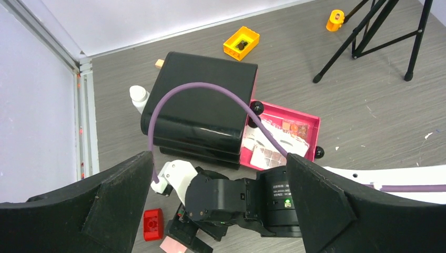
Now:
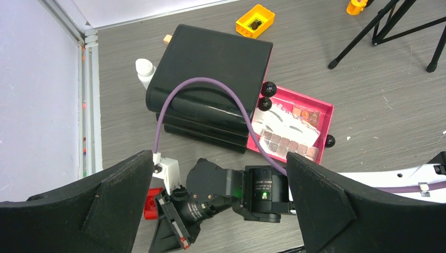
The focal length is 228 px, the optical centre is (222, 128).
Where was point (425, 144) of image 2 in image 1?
[409, 149]
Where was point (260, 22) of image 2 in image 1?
[246, 43]
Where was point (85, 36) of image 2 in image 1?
[80, 65]
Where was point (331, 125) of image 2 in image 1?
[319, 137]
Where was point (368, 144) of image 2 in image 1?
[356, 153]
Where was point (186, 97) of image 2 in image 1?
[179, 121]
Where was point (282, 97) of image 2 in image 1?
[271, 113]
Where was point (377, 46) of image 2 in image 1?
[357, 59]
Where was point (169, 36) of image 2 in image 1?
[161, 60]
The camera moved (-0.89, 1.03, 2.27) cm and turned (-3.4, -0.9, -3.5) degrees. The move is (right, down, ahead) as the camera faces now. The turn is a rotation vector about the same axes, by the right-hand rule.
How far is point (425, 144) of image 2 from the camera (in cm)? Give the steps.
In image 1: (409, 149)
Lens distortion: small
Corrected for the turn = (409, 149) rotated by (3.4, 0.9, 3.5) degrees = (413, 147)
Parallax in x = 413 - 425 = -12 px
Pixels from centre = 413 - 222 = 191 px
Depth = (focal length * move right - pixels from centre * move ahead) / parallax = (228 * (-0.89) - 191 * 2.27) / (-12) = (-202.92 - 433.57) / (-12) = -636.49 / (-12) = 53.0 cm
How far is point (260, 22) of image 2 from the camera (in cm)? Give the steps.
In image 1: (246, 43)
Lens distortion: small
Corrected for the turn = (246, 43) rotated by (3.4, 0.9, 3.5) degrees = (256, 29)
Parallax in y = 29 - 22 = 7 px, too small to triangulate
Estimated depth: about 66.8 cm
